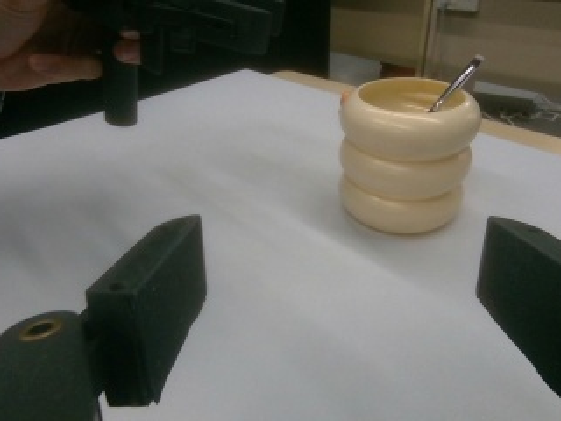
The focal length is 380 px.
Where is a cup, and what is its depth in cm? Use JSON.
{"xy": [405, 153], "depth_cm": 25.6}
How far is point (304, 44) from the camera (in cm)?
132.7
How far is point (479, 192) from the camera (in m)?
0.346
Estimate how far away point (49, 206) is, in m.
0.355
